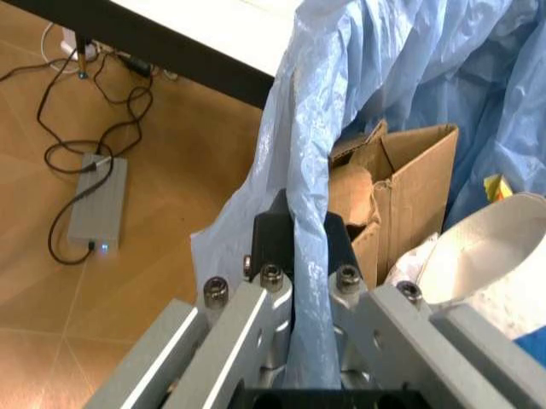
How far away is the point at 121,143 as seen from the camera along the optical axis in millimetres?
1070

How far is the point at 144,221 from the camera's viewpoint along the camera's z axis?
977mm

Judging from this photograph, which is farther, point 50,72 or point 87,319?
point 50,72

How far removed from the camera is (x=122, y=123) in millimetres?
1113

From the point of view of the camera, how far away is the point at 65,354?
0.73 m

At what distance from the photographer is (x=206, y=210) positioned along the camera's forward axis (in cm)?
110.2

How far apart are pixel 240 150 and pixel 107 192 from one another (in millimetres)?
593

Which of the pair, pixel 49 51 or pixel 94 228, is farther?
pixel 49 51

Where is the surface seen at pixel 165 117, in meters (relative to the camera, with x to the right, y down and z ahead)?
(-0.467, -0.300, 1.217)

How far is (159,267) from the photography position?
92.9 cm

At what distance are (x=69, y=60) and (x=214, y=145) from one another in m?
0.64

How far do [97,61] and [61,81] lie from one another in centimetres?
17.1

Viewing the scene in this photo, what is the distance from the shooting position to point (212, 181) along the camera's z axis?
1.17 meters

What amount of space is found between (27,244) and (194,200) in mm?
520

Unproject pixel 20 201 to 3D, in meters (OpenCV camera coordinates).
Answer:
(-0.768, -0.014, 0.838)

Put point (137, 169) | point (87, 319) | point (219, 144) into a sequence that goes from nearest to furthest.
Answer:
point (87, 319) → point (137, 169) → point (219, 144)

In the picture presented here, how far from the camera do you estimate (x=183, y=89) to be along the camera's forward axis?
133.8 centimetres

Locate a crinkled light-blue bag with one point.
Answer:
(316,161)
